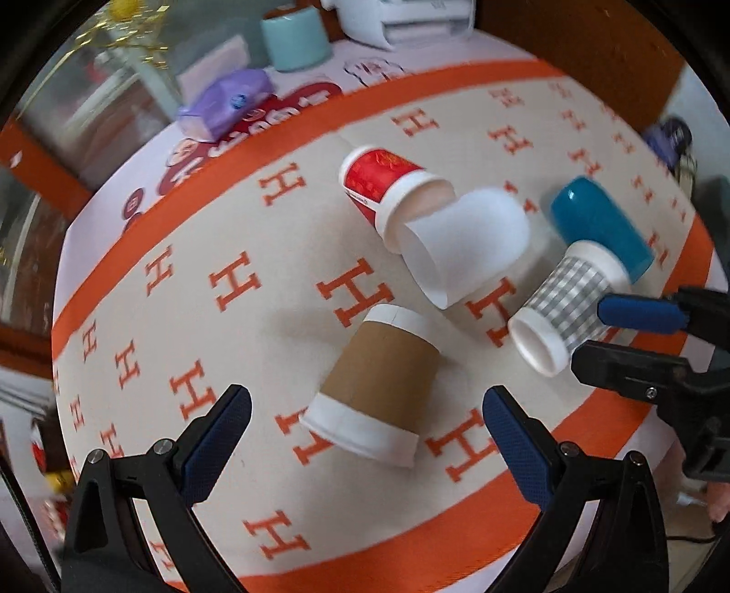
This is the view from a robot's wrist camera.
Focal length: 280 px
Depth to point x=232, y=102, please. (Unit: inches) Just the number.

11.3

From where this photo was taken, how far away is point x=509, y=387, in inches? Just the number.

7.3

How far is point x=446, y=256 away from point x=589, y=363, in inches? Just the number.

4.1

